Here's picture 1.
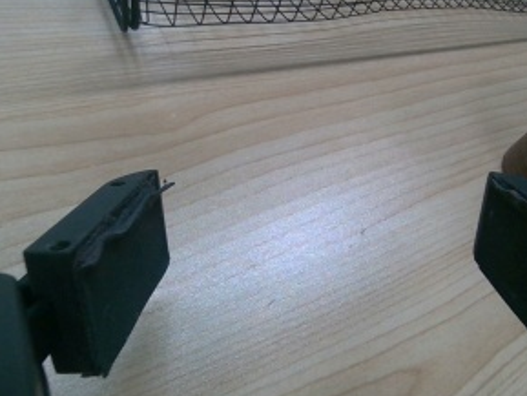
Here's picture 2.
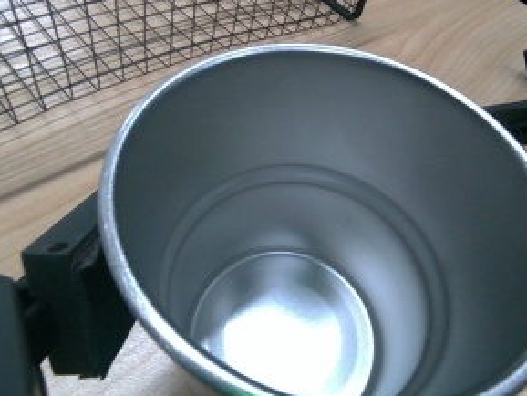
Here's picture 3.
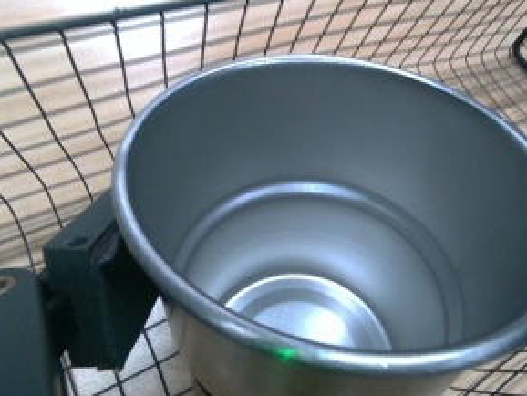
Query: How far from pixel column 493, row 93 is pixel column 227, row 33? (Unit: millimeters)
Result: 160 millimeters
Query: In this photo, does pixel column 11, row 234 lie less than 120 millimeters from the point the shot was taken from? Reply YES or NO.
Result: NO
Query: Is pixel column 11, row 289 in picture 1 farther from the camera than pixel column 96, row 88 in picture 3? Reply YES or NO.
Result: NO
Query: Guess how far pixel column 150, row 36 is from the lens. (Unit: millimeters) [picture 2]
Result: 244 millimeters
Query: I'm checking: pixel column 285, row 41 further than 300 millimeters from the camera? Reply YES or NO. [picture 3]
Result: NO
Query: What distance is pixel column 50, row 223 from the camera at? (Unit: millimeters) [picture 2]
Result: 167 millimeters
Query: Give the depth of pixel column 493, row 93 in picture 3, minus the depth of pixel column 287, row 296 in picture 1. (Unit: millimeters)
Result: 86 millimeters
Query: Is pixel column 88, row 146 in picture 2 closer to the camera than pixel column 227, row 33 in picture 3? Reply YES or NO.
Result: YES
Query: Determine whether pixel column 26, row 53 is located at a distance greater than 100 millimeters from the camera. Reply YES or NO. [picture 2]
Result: YES
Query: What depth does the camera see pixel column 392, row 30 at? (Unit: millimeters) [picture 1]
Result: 250 millimeters
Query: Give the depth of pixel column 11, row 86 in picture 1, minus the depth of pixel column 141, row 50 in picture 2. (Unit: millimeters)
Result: -73 millimeters
